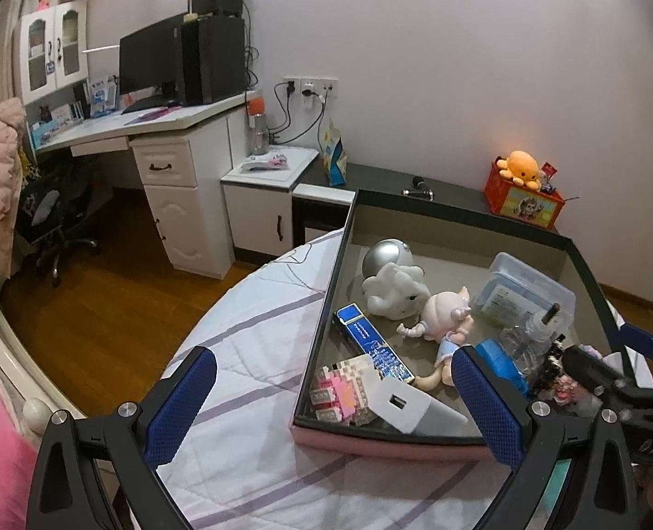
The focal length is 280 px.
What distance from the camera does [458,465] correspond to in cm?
14.3

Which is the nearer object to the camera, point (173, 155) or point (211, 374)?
point (211, 374)

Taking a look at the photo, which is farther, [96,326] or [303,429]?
[96,326]

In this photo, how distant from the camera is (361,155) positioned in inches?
48.43

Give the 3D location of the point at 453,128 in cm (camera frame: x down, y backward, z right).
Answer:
(-58.9, -103.7, 54.5)

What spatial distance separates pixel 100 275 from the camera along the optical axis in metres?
1.200

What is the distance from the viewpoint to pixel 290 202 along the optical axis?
3.432ft

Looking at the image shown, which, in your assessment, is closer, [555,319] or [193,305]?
[555,319]

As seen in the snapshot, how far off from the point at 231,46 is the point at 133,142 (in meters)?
0.544

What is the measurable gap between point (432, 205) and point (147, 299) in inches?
50.29

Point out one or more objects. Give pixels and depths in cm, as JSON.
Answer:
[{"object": "striped white bedcover", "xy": [255, 332], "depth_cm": 22.0}, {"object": "flat blue packet", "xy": [371, 346], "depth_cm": 19.7}]

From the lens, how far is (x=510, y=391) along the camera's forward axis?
7.1 centimetres

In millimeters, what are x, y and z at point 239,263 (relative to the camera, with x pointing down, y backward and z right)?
(-8, -1327, -418)

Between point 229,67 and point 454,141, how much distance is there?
1003mm

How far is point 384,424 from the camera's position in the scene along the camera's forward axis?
0.166 m

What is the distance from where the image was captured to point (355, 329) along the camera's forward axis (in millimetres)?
209

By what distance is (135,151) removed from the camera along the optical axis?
2.747 ft
